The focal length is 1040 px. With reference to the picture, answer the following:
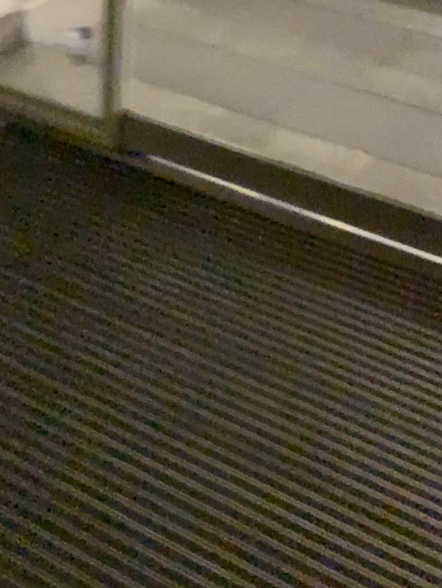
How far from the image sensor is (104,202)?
251 cm

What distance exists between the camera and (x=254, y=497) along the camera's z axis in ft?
5.96

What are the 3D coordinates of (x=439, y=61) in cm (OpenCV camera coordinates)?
(71, -76, 336)

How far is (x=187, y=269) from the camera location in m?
2.32

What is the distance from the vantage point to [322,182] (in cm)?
253

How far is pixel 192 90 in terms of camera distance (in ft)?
9.97

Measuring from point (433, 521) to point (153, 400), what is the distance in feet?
1.78

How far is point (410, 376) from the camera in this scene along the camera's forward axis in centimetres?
210

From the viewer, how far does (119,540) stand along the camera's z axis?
1715 mm

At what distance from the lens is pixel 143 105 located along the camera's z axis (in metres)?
2.92

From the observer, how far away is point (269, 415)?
6.50ft

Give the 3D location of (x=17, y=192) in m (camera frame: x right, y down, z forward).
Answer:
(-0.50, -0.25, 2.51)

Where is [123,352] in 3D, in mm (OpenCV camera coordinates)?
(-192, 114, 2082)
